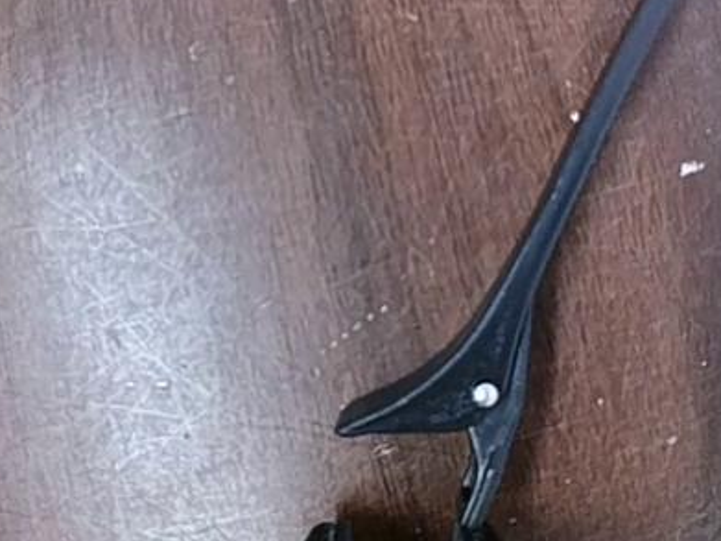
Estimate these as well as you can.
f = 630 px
<question>If I'm looking through this camera, how far away is the point at (45, 23)? No need to be exact.</question>
<answer>10 cm</answer>
<question>Please report the distance between the lens and the point at (176, 224). No need to be exact.</question>
<answer>10 cm</answer>
<question>how about the point at (406, 263), is it farther than 5 cm from the camera</question>
<answer>Yes</answer>
<question>How far into the scene is the point at (249, 154), counting from the camera? No need to be exact.</question>
<answer>10 cm</answer>
<question>How far is the point at (524, 479) from where the picture was taken? No need to be exact.</question>
<answer>10 cm</answer>
<question>Along the viewing direction, how far away is the point at (546, 536)? No need to be exact.</question>
<answer>10 cm</answer>
